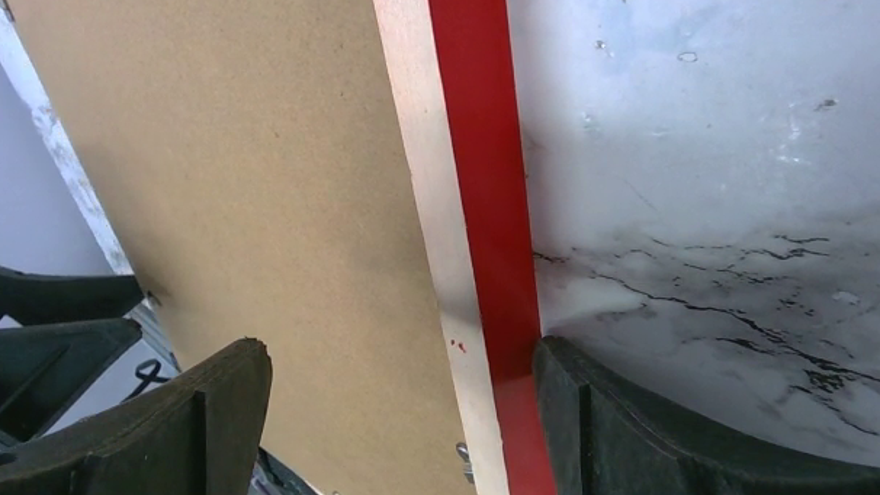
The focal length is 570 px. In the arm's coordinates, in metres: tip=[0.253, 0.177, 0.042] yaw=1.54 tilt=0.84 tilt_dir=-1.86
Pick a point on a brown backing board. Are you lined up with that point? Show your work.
Brown backing board: at (209, 61)
Where the gripper would land if lowered vertically: (447, 319)
Gap right in the image ≈ -0.102 m
Gap up in the image ≈ 0.048 m
Image right, in the arm's axes = (cos(yaw), sin(yaw)) = (cos(1.54), sin(1.54)) = (0.031, 1.000)
Image up, in the arm's axes = (-sin(yaw), cos(yaw)) = (-1.000, 0.031)
Move = gap right × image right + gap up × image up = -0.102 × (0.031, 1.000) + 0.048 × (-1.000, 0.031) = (-0.051, -0.101) m
Goal = tip + move = (0.253, 0.177) + (-0.051, -0.101) = (0.202, 0.076) m
Length of the move = √((-0.051)² + (-0.101)²) = 0.113 m
Lined up (within 0.02 m)? 0.113 ≥ 0.02, so no
